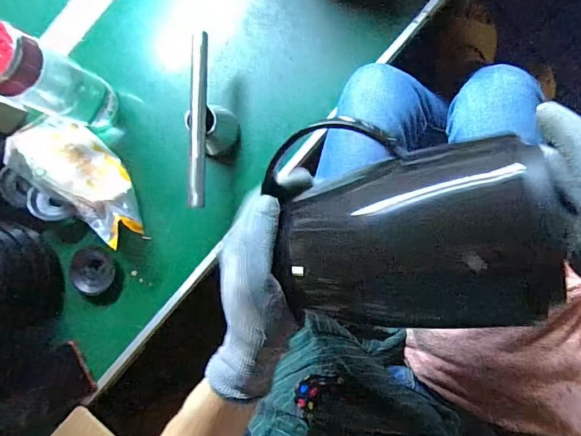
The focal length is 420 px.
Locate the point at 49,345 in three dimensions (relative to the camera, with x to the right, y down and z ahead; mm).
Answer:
(-371, 197, 692)

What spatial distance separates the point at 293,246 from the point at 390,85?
0.224 metres

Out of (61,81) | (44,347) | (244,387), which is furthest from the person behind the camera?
(44,347)

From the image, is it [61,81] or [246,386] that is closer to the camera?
[246,386]

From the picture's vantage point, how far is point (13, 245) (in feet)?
1.759

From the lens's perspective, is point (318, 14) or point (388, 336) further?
point (318, 14)

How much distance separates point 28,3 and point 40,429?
67.1cm

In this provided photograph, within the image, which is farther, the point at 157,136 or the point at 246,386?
the point at 157,136

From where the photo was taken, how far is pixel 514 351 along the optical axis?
394 mm

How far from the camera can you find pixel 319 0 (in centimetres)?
55.3

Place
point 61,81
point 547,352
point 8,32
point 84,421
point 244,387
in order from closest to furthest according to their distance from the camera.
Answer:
1. point 244,387
2. point 547,352
3. point 8,32
4. point 61,81
5. point 84,421

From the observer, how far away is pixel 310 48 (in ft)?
1.808

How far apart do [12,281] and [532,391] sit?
1.992ft

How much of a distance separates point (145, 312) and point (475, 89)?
491 mm

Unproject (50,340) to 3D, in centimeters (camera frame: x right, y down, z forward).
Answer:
(-37.0, 19.0, 69.1)

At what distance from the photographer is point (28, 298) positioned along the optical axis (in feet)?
1.990

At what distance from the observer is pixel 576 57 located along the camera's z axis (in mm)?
854

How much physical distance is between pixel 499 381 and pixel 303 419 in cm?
19.6

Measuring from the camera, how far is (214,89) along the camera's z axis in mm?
562

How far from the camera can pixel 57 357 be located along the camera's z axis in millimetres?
716

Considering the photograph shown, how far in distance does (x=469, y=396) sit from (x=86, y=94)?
0.562m

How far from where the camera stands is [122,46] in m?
0.592

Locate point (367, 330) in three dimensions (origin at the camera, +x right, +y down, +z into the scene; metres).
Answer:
(0.087, 0.126, 0.471)
